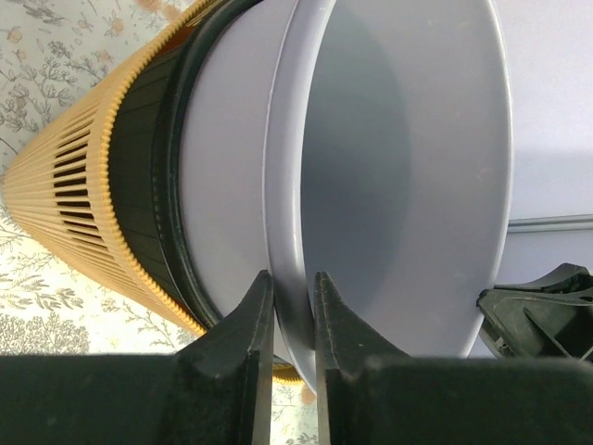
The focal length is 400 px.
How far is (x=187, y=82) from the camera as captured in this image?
0.612 feet

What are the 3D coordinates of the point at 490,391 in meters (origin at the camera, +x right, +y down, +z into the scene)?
(0.016, 0.014, 0.031)

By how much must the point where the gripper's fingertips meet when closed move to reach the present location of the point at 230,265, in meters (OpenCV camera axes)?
(-0.029, -0.002, 0.019)

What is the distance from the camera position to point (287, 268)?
0.138 m

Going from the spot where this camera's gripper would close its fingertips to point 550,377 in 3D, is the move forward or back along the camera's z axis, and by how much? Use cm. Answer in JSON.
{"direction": "back", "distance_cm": 11.7}

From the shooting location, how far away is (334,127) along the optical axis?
31.4 cm

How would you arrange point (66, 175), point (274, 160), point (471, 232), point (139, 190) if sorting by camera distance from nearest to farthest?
1. point (274, 160)
2. point (139, 190)
3. point (66, 175)
4. point (471, 232)

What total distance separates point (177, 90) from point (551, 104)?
0.645m

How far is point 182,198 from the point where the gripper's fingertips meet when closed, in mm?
71

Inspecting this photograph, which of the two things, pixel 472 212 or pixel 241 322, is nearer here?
pixel 241 322

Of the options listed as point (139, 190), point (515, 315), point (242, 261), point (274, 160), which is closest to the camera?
point (274, 160)

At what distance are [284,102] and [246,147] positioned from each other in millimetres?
26

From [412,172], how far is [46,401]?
1.014ft

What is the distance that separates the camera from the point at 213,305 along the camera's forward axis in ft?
0.619

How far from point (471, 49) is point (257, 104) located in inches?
7.28

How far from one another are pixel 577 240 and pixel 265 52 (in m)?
1.003

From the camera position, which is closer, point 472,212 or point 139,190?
point 139,190

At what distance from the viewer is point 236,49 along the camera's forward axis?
17.1 centimetres

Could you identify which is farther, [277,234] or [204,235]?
[204,235]

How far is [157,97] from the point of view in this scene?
19.1 cm

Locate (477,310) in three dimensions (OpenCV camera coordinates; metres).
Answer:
(0.127, 0.061, 0.275)

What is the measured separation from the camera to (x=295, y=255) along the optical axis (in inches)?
5.45

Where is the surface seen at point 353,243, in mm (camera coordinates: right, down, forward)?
(48, 17, 331)

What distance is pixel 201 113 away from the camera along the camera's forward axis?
0.179 meters

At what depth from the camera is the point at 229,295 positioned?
175 millimetres

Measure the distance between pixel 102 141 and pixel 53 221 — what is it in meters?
0.131

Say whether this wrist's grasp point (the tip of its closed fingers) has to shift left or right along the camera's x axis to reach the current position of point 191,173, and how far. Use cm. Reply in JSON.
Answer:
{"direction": "left", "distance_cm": 4.8}
